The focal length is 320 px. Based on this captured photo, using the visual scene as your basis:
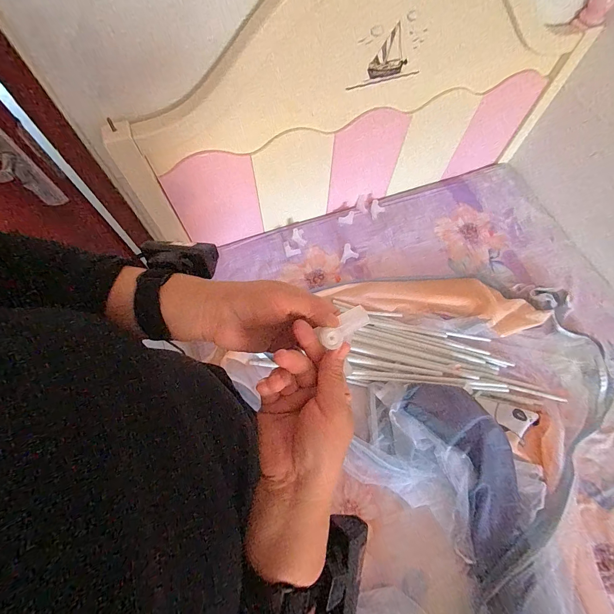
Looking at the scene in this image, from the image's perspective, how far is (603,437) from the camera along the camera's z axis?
0.876 meters

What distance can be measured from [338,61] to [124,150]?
1.708ft

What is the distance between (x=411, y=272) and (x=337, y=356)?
874mm

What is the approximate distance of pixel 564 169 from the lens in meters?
1.151

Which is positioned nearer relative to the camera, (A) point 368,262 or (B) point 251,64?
(B) point 251,64

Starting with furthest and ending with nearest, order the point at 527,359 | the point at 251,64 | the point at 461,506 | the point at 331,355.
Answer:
the point at 527,359, the point at 461,506, the point at 251,64, the point at 331,355

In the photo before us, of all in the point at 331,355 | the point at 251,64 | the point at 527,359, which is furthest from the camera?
the point at 527,359

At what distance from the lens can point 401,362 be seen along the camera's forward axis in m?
0.926

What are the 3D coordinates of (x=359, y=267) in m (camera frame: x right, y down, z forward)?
(0.177, -0.133, 1.074)

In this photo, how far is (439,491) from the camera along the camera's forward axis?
780mm

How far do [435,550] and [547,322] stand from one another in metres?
0.729

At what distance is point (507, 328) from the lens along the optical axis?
968 mm

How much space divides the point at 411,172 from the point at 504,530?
1.092 metres

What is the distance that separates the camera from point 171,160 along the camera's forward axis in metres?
0.767

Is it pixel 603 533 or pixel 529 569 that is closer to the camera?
pixel 529 569

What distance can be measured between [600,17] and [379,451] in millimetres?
1313

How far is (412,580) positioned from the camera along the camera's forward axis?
0.738 metres

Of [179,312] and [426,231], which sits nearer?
[179,312]

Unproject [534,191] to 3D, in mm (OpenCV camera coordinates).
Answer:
(889, -449, 1233)

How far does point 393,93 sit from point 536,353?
85.6 cm

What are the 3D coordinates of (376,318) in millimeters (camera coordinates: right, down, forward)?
(216, 35, 976)

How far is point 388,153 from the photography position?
1.038 m

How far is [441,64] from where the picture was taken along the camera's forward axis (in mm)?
816
